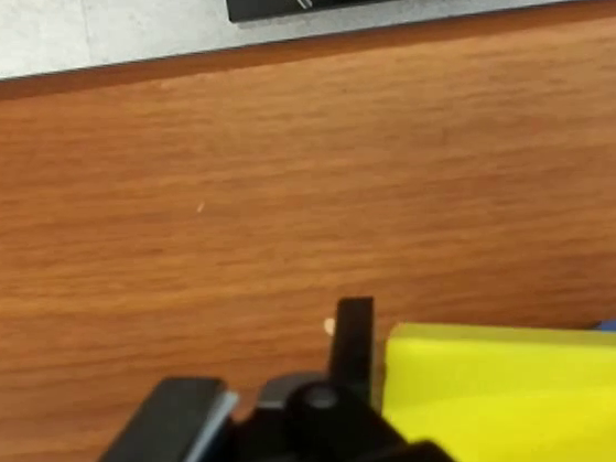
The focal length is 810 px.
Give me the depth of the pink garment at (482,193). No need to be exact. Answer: Pink garment not visible.
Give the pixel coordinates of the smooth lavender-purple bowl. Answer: Can't see any smooth lavender-purple bowl.
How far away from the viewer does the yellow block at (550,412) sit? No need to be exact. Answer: ~6 inches.
